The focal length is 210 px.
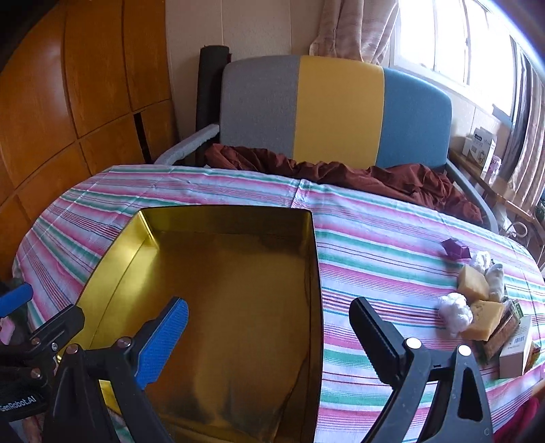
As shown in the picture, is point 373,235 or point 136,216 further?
point 373,235

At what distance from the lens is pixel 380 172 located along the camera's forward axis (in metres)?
0.544

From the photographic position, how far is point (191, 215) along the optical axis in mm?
306

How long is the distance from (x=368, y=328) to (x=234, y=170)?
1.548ft

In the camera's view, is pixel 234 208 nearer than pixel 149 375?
No

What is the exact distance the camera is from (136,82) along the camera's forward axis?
75.8cm

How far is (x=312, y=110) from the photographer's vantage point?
76.4 centimetres

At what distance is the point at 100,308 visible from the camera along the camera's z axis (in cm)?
20.8

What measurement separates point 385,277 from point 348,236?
89mm

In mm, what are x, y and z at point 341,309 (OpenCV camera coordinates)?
(87, 84, 227)

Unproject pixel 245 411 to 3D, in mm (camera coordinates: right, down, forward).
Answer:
(-21, 166, 149)

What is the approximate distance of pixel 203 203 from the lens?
0.390 metres

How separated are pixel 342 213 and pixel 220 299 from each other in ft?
0.828

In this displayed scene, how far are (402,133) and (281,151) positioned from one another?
0.567 meters

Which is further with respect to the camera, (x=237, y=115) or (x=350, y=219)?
(x=237, y=115)

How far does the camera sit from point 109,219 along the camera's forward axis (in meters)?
0.374

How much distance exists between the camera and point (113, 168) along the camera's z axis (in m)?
0.592
